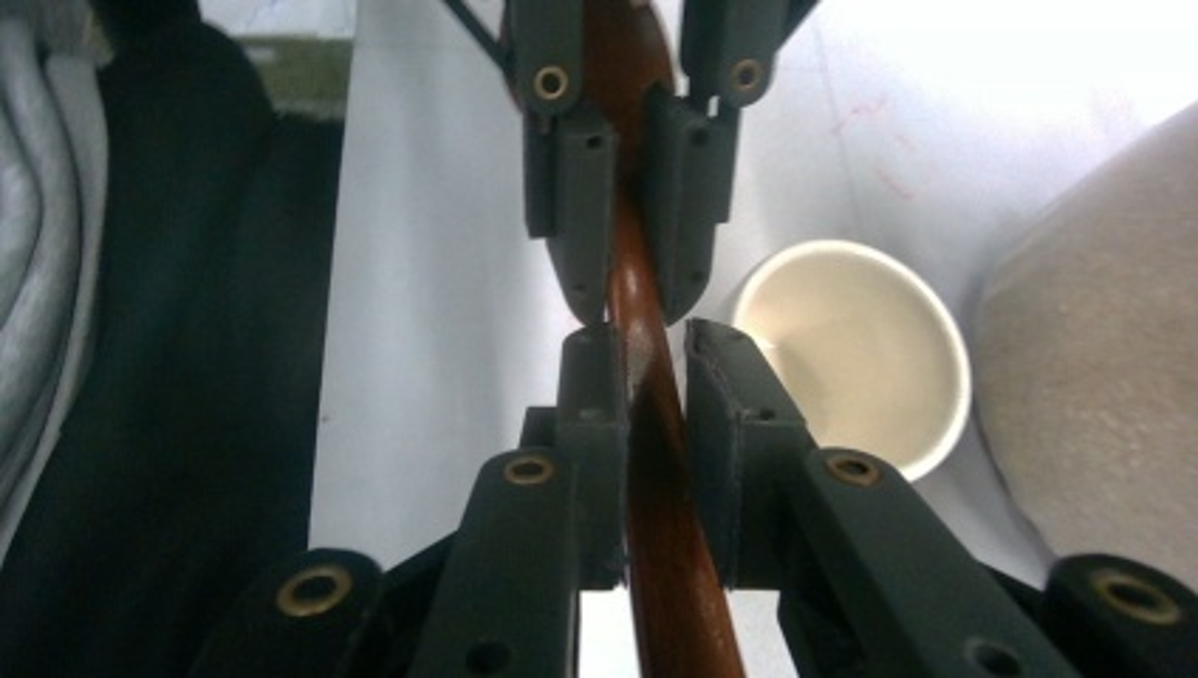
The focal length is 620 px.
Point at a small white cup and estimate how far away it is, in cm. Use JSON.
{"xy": [851, 326], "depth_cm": 18.1}
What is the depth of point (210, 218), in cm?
28.5
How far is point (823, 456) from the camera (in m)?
0.070
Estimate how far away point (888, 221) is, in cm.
24.9
